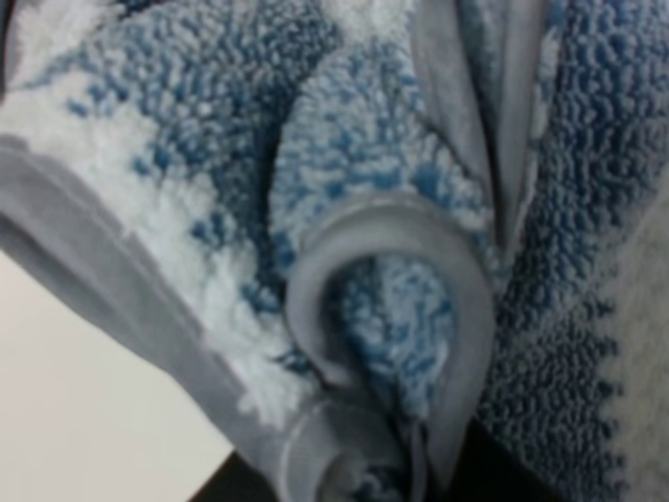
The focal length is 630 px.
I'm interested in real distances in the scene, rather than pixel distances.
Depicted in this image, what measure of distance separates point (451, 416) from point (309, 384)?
1.9cm

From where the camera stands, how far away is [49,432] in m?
0.19

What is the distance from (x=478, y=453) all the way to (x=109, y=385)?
0.13 m

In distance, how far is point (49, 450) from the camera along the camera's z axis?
0.614 ft

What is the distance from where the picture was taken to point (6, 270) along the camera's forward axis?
0.580ft

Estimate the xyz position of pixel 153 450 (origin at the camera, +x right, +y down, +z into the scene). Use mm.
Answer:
(-56, 59, 193)

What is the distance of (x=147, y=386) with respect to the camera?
0.620ft

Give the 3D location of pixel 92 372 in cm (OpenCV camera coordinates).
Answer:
(-7.2, 3.4, 18.7)

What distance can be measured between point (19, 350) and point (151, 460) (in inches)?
1.97

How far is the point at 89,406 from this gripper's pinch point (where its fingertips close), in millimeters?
102

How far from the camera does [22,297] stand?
7.06 inches

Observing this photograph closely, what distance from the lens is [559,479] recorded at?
153 millimetres

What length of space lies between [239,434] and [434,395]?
2.6cm

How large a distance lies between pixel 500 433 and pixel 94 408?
11.8cm

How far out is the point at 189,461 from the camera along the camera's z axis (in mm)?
193

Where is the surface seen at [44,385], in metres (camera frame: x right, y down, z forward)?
(-0.086, 0.038, 0.186)

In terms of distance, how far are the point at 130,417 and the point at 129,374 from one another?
14mm

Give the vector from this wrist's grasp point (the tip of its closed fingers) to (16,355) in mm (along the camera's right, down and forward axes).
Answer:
(-96, -2, 59)

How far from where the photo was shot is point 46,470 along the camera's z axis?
7.42 inches

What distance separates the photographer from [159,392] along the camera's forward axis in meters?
0.19
